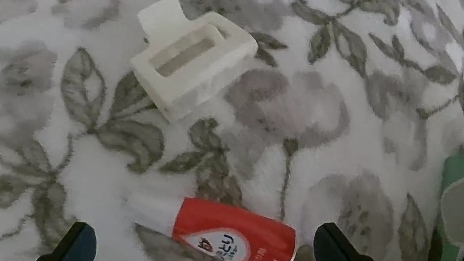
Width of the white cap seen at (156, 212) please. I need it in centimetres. 1.5
